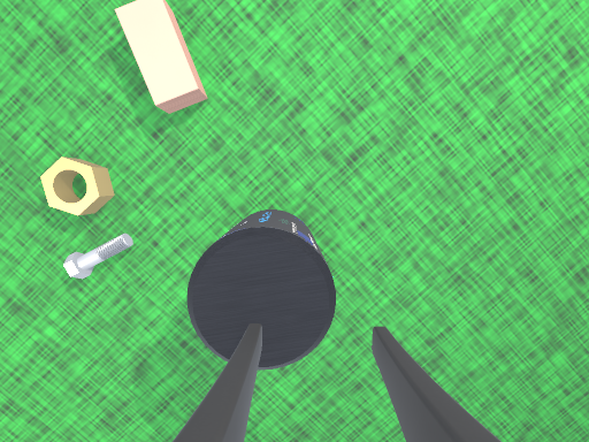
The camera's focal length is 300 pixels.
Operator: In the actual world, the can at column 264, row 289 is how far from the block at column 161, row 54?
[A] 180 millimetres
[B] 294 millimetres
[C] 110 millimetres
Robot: A
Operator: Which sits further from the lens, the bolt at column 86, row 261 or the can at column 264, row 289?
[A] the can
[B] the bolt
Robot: B
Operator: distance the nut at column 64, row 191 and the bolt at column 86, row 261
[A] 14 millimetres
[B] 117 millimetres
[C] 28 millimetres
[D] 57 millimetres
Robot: D
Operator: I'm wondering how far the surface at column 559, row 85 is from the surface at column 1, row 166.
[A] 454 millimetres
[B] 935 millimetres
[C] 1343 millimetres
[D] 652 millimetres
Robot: A
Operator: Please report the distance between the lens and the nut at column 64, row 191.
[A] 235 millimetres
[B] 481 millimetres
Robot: A
